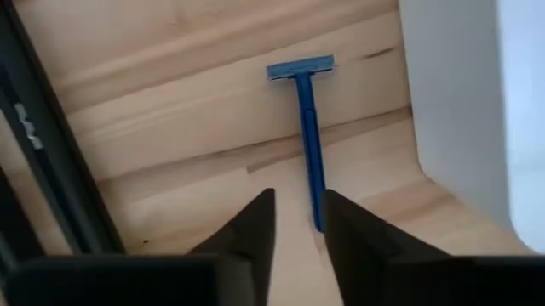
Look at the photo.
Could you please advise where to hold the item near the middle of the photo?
By the handle, away from the head
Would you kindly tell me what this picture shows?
A blue razor lies on a light wooden surface, with black objects on the left, a pale rounded object on the right and dark gripper fingers at the bottom.
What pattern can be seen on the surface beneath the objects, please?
Wood grain with darker streaks
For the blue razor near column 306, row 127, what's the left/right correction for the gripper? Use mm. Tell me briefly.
9 millimeters to the right, more or less.
